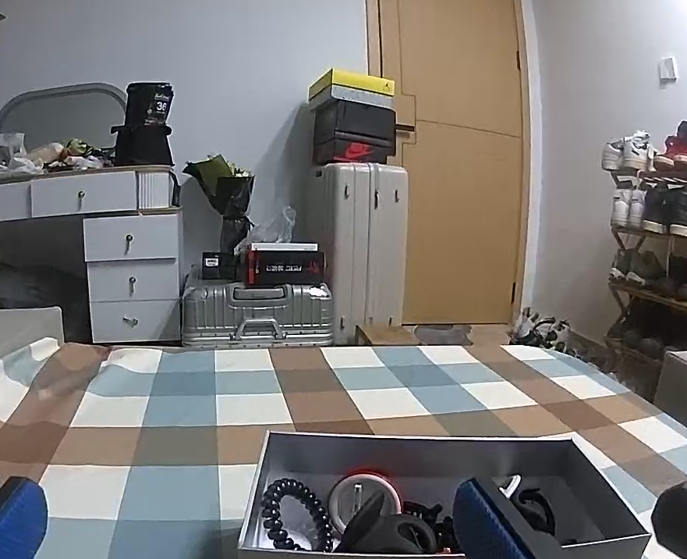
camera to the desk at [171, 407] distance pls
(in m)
About 0.397 m

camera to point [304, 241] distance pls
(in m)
About 2.115 m

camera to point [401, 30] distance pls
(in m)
About 2.161 m

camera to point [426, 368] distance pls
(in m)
About 0.544 m

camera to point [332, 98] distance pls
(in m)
About 1.745 m

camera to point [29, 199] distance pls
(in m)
About 1.409 m

